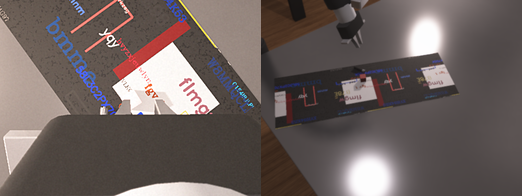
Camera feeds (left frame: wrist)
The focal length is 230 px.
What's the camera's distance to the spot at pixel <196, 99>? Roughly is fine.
31 centimetres
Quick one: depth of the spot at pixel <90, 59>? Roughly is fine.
30 centimetres
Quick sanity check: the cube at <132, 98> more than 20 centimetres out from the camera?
yes
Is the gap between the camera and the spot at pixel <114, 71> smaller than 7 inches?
no
